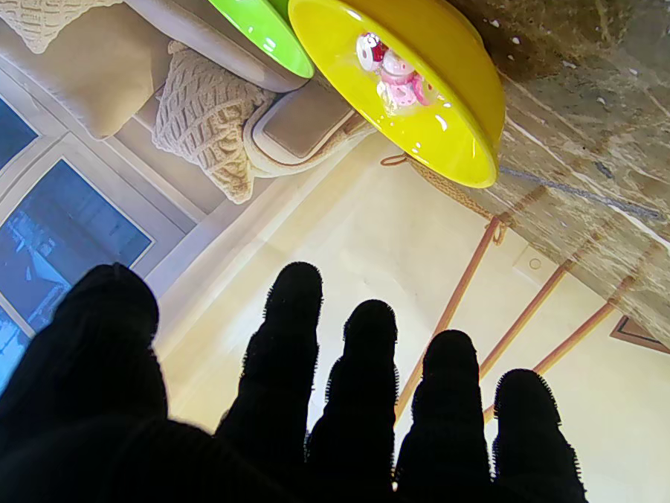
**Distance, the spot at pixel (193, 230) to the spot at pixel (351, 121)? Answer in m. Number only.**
0.280

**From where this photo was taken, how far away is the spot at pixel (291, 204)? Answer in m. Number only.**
0.593

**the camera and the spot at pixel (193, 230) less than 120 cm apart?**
yes

